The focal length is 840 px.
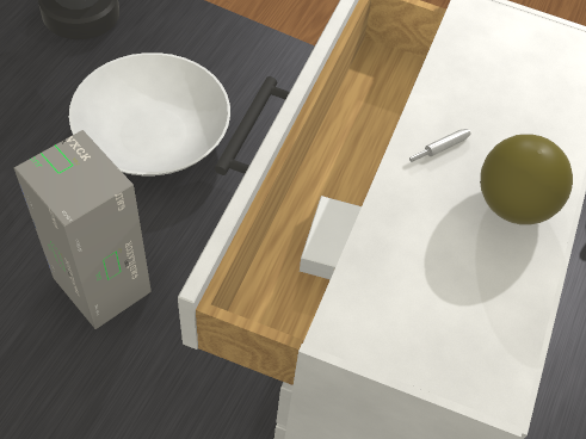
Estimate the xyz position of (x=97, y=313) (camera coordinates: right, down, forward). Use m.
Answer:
(-0.189, 0.091, 0.834)

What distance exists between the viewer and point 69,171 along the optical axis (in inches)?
28.48

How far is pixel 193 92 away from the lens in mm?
1007

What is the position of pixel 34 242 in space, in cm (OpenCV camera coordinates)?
(-27.1, 2.4, 90.6)

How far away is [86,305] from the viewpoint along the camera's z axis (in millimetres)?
820

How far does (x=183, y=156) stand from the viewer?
38.20 inches

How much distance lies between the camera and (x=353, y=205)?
704 millimetres

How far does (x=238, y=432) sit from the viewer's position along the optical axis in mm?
808

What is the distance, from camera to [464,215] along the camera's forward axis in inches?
24.80

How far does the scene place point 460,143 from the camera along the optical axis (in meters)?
0.667
